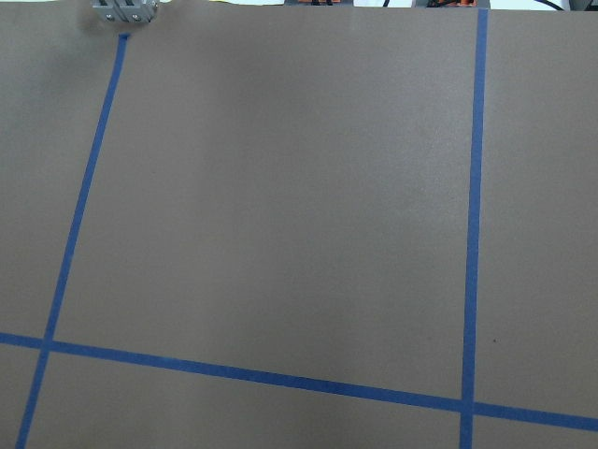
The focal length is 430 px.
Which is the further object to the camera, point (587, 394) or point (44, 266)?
point (44, 266)

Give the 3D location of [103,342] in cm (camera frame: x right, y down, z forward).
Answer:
(-18.9, 11.5, 41.4)

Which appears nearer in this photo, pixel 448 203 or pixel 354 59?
pixel 448 203

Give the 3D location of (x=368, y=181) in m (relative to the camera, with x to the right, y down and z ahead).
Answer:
(0.068, -0.040, 0.425)

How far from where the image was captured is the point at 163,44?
0.498 meters

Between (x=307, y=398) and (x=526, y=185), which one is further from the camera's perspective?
(x=526, y=185)

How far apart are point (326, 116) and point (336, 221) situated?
0.373 ft

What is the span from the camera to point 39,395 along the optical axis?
16.07 inches

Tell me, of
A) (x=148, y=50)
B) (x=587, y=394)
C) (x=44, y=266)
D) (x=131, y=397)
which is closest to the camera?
(x=587, y=394)

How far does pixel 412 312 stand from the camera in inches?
15.27

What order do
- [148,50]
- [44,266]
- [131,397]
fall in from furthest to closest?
[148,50]
[44,266]
[131,397]

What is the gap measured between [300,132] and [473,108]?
6.90 inches

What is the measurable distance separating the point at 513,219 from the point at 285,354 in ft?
0.801

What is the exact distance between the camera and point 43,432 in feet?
1.308

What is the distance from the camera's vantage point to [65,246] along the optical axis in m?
0.446

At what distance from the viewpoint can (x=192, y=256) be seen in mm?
427

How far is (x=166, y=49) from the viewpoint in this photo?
0.496m

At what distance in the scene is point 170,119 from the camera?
1.544ft

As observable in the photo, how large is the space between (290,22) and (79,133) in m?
0.266

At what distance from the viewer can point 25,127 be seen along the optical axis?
19.34 inches

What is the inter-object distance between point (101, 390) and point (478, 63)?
493 millimetres

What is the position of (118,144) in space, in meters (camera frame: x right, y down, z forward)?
(-0.198, -0.086, 0.471)

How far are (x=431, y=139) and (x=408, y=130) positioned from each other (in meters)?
0.024
